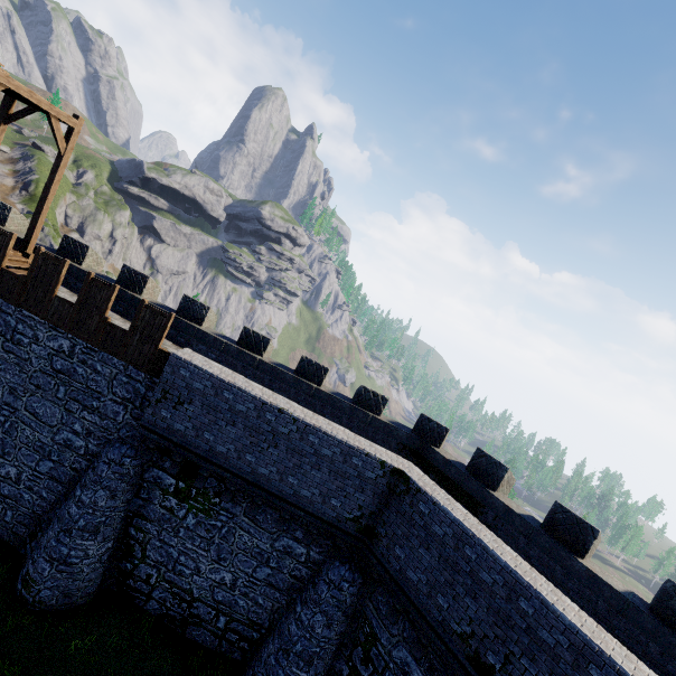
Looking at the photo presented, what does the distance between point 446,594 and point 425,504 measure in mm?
2134

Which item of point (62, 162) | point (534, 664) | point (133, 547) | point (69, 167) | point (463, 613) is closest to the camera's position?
point (534, 664)

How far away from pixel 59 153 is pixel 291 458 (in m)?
15.2

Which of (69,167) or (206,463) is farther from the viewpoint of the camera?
(69,167)

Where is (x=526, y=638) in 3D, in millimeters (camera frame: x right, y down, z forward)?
(4140, 6583, 7767)

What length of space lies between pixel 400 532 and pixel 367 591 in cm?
238

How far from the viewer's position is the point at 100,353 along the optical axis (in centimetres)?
1219

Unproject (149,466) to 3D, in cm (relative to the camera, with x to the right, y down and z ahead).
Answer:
(-639, 437, 1232)

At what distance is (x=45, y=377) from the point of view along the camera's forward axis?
490 inches

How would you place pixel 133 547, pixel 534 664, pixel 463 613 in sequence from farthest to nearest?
pixel 133 547 > pixel 463 613 > pixel 534 664

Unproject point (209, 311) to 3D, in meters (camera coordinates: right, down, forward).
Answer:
(-5.55, -1.13, 15.72)

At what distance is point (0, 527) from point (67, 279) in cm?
973

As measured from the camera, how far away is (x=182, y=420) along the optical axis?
11.6 metres

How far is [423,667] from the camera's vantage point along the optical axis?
9.53 meters

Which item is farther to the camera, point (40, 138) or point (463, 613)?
point (40, 138)

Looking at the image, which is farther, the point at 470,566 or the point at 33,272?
the point at 33,272

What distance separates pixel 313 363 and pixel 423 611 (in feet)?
30.2

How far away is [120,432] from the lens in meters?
12.3

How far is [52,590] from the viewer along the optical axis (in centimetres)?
1115

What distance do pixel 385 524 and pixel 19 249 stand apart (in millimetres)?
17818

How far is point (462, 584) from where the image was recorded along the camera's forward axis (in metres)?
8.94

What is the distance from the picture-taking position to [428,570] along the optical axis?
964 cm

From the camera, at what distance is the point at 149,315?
11894mm
